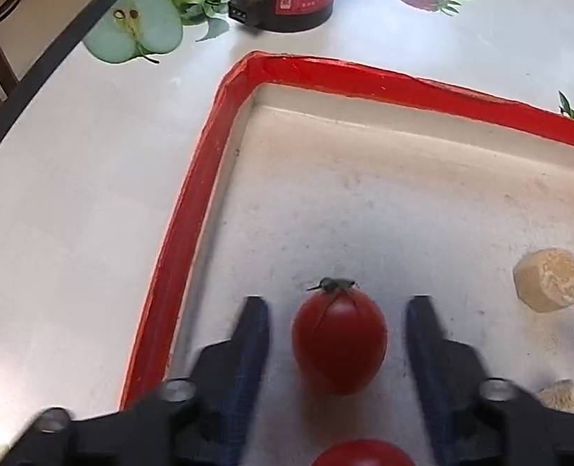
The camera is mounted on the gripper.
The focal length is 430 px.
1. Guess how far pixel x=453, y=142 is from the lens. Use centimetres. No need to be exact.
~19 centimetres
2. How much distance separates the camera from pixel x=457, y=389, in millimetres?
~79 millimetres
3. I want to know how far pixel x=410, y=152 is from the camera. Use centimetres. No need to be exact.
~18 centimetres
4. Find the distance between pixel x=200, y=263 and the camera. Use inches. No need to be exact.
~6 inches
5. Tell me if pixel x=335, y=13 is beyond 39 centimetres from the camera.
no
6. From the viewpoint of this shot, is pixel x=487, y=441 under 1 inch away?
no
